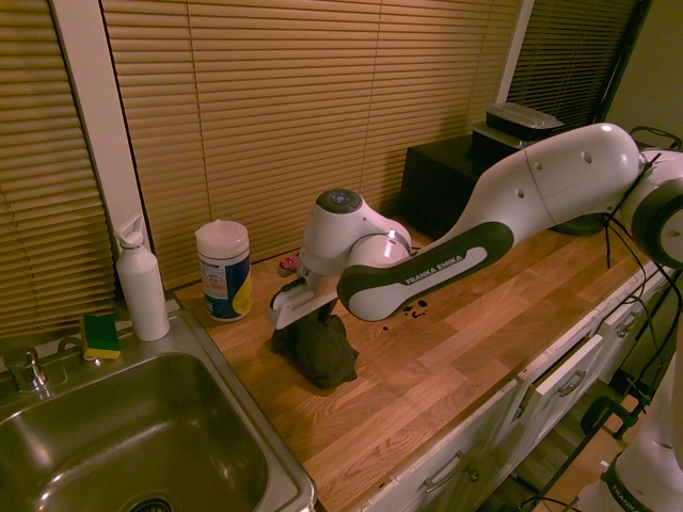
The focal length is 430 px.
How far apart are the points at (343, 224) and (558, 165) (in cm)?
29.5
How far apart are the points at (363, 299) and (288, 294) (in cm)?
17.4
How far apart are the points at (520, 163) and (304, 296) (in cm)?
40.2
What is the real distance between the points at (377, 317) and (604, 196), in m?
0.327
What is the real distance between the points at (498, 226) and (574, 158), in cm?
11.4
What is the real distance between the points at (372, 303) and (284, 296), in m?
0.187
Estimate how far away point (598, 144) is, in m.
0.491
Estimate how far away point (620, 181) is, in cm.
49.3
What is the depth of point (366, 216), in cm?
65.3
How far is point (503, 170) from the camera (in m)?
0.551
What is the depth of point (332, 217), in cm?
63.7
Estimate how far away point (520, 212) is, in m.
0.534
